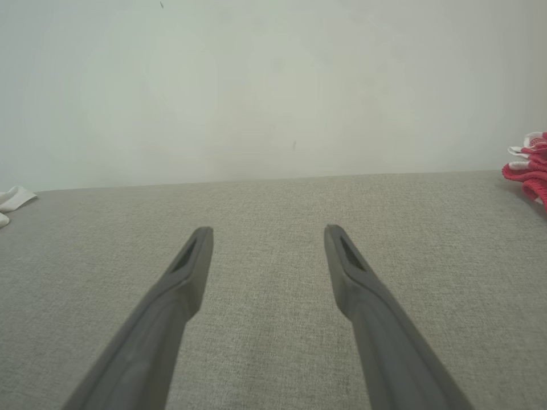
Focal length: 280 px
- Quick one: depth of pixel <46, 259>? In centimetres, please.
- around 27.4 centimetres
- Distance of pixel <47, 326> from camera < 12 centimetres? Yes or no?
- no
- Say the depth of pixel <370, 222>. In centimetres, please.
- around 25.1 centimetres
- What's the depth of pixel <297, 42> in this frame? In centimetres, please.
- around 44.9 centimetres
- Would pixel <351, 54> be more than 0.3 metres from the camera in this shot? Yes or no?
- yes
